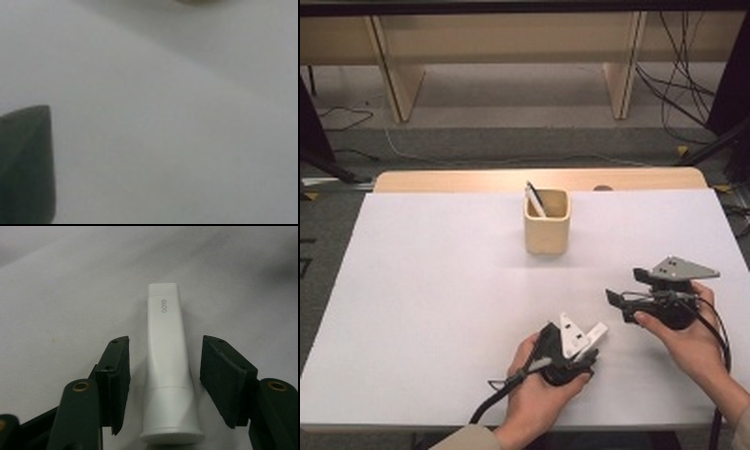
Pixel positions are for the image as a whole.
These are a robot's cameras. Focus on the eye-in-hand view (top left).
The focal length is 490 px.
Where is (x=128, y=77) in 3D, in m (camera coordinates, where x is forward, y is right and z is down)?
(0.222, -0.009, -0.016)

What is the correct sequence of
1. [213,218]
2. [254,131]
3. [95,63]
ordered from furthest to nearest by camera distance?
[95,63], [254,131], [213,218]

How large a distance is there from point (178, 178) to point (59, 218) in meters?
0.046

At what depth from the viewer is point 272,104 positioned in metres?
0.207

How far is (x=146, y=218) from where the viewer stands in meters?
0.175

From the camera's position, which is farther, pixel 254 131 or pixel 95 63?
pixel 95 63

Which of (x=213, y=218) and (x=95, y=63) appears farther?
(x=95, y=63)

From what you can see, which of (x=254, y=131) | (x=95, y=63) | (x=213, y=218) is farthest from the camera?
(x=95, y=63)

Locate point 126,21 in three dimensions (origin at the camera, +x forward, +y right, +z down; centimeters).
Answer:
(24.9, -1.1, -4.6)

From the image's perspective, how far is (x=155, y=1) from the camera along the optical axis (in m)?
0.259

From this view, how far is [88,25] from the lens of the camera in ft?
0.818

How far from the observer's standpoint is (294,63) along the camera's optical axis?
0.222 metres

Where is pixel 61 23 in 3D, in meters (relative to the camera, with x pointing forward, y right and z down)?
(0.252, -0.045, -0.046)

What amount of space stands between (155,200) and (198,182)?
0.018 metres

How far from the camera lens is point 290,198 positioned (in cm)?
17.6

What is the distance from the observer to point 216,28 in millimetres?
242

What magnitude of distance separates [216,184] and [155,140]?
3.2 centimetres

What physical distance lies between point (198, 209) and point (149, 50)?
8.9cm

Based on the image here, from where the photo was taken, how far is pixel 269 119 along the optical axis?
0.660ft

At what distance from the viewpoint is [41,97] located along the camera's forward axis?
21.8 centimetres

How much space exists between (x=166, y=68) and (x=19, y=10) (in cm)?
9.2
